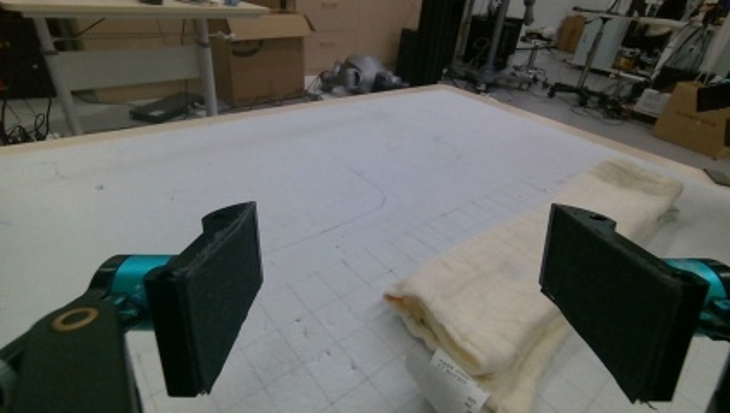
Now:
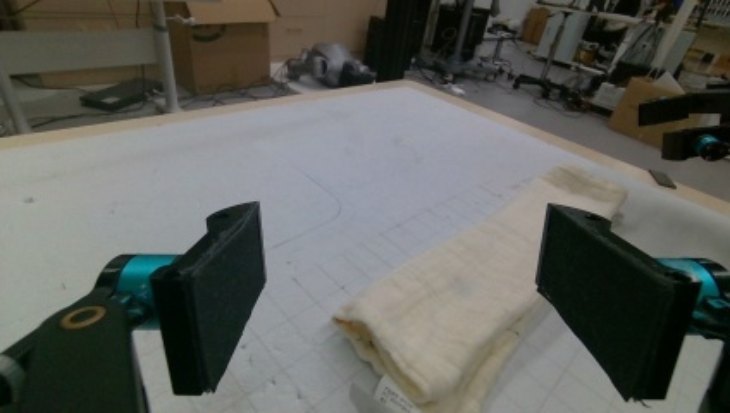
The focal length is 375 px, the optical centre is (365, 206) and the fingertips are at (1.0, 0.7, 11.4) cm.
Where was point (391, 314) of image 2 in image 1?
[443, 291]
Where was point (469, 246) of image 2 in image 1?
[516, 234]
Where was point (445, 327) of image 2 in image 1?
[496, 307]
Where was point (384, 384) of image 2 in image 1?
[439, 357]
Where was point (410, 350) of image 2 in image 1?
[464, 325]
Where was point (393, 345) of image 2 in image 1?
[447, 318]
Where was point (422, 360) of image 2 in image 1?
[476, 334]
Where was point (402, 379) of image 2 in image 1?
[456, 352]
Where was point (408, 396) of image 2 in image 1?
[464, 369]
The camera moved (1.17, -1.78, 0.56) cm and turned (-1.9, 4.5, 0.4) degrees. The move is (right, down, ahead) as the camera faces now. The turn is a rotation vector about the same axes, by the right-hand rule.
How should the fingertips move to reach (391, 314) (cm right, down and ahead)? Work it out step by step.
Match in image 1: (443, 291)
Lens distortion: small
Without the rotation = (443, 291) rotated by (1.9, -4.5, -0.4) degrees = (413, 277)
Shift in y = 277 - 314 = -37 px
Pixels from centre = 277 - 206 = 71 px
Depth = (focal length * move down - pixels from centre * move ahead) / shift = (375 * (-1.78) - 71 * 0.56) / (-37) = (-667.5 - 39.76) / (-37) = -707.26 / (-37) = 19.1 cm
Right of the camera = (x - centre x) * depth / focal length = (391 - 365) * 19.1 / 375 = 1.3 cm
Down from the camera = (y - centre y) * depth / focal length = (314 - 206) * 19.1 / 375 = 5.5 cm
Offset = (right, down, depth) - fingertips = (1.3, 5.5, 19.1) - (1.0, 0.7, 11.4) = (0.3, 4.8, 7.7) cm
Between the fingers? no
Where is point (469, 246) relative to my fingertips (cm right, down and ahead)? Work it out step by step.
Match in image 1: (516, 234)
Lens distortion: small
Without the rotation = (516, 234) rotated by (1.9, -4.5, -0.4) degrees = (483, 220)
Shift in y = 220 - 246 = -26 px
Pixels from centre = 220 - 206 = 14 px
Depth = (focal length * move down - pixels from centre * move ahead) / shift = (375 * (-1.78) - 14 * 0.56) / (-26) = (-667.5 - 7.84) / (-26) = -675.34 / (-26) = 26.0 cm
Right of the camera = (x - centre x) * depth / focal length = (469 - 365) * 26.0 / 375 = 7.2 cm
Down from the camera = (y - centre y) * depth / focal length = (246 - 206) * 26.0 / 375 = 2.8 cm
Offset = (right, down, depth) - fingertips = (7.2, 2.8, 26.0) - (1.0, 0.7, 11.4) = (6.2, 2.1, 14.6) cm
Between the fingers? no
